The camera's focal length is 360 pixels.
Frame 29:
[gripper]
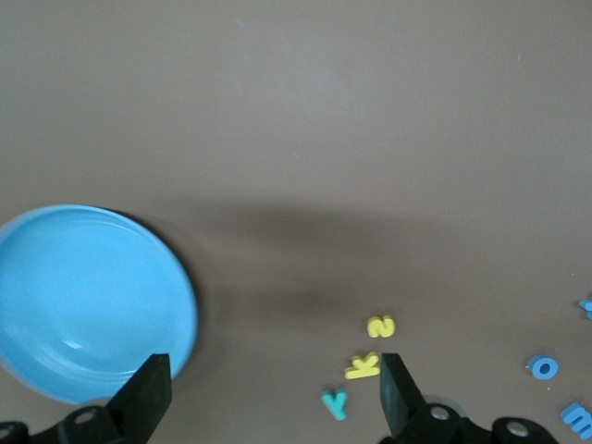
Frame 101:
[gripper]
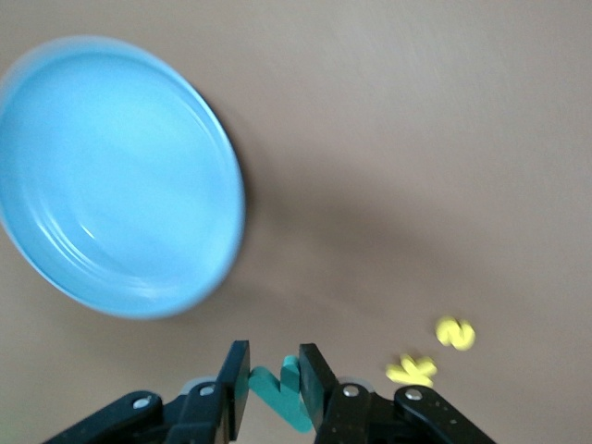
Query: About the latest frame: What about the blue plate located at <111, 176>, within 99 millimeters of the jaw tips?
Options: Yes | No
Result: No
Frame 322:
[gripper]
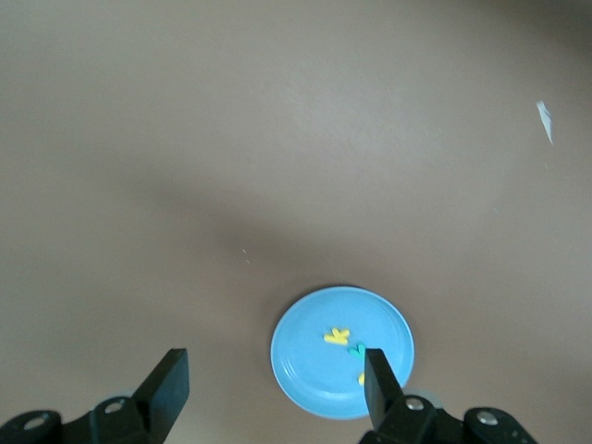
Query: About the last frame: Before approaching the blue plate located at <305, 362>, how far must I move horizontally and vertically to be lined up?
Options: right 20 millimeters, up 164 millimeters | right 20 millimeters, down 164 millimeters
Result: right 20 millimeters, down 164 millimeters
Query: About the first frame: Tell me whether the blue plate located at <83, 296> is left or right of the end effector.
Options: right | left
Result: left
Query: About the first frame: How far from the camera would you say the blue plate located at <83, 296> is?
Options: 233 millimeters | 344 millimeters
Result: 344 millimeters
